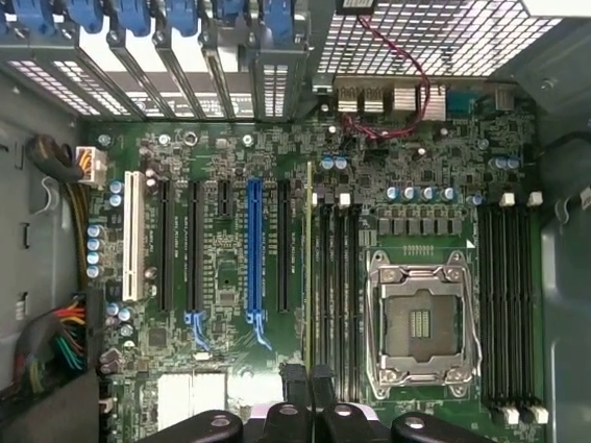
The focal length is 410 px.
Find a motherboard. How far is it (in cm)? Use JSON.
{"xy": [256, 248], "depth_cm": 28.1}
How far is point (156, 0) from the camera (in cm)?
17.0
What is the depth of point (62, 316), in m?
0.237
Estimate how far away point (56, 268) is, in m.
0.256
